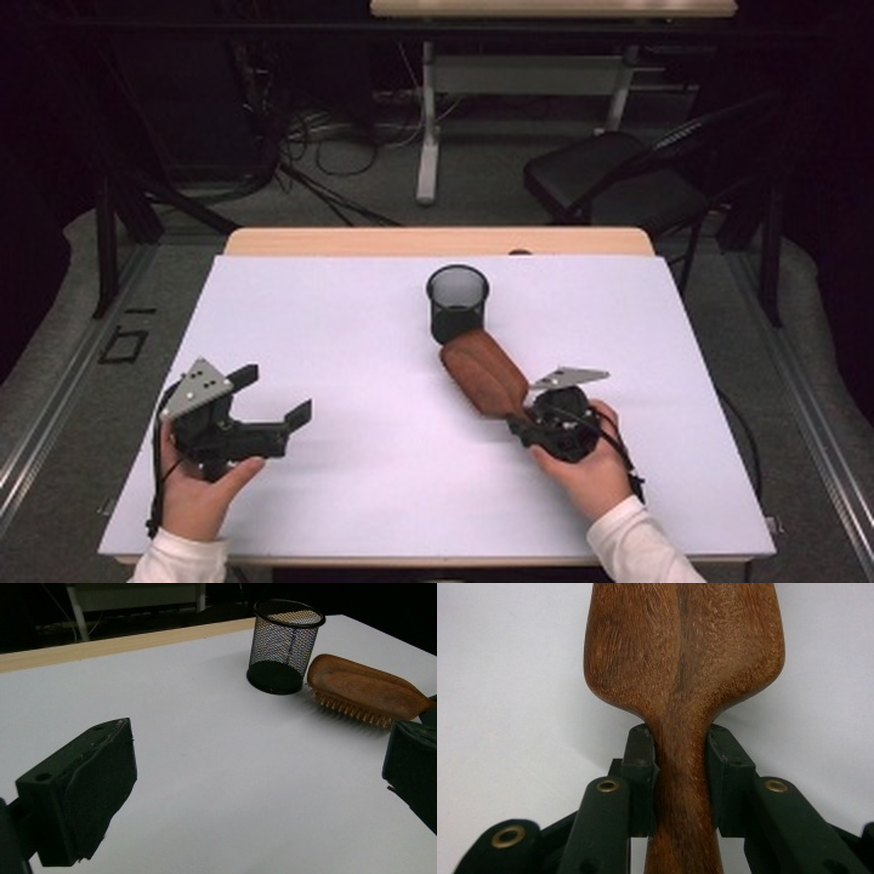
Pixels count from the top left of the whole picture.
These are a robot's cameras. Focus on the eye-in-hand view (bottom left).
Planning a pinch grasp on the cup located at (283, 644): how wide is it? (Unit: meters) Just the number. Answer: 0.075
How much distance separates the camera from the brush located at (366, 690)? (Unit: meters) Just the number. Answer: 0.296
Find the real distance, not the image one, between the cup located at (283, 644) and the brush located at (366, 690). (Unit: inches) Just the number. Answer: 4.3
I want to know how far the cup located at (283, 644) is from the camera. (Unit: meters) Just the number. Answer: 0.314
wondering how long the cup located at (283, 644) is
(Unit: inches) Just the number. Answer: 5.0
